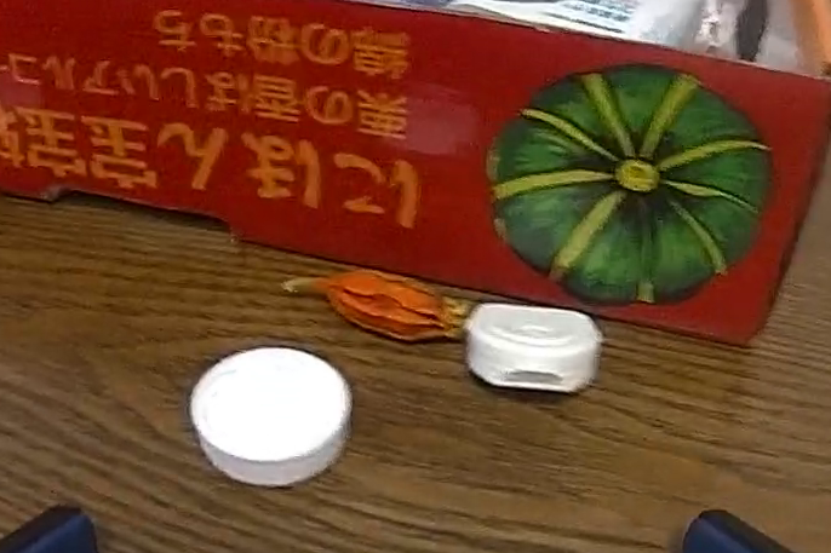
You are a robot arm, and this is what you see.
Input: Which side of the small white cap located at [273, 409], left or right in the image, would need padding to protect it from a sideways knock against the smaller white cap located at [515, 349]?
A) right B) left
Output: A)
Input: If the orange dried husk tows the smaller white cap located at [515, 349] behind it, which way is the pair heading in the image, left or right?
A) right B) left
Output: B)
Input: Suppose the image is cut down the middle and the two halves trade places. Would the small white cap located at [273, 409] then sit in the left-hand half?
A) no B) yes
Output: A)
